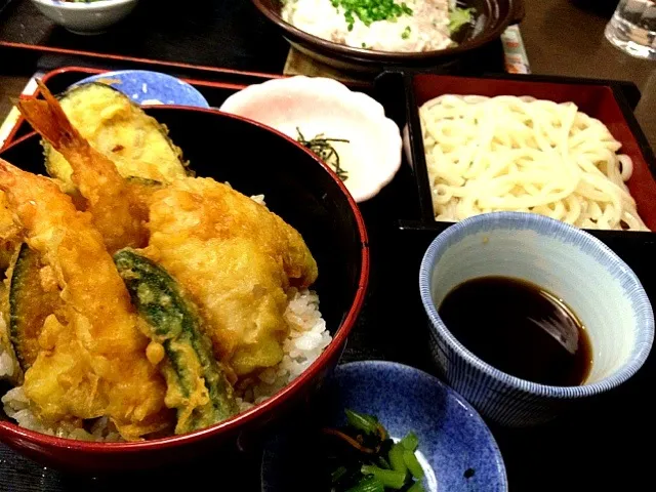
Prompt: the blue and white ceramic bowl at (555, 274), width
No need to be exact.
Response: 95 millimeters wide.

Prompt: Length of the blue ceramic plate at (151, 87)? No need to be exact.
Response: Probably 76 millimeters.

Prompt: Please estimate the real-world length of the white ceramic dish at (329, 121), taking its longest visible dimension. No need to be exact.
Response: Maybe 96 millimeters.

Prompt: the depth at the blue and white ceramic bowl at (555, 274)? No need to be exact.
Response: About 415 millimeters.

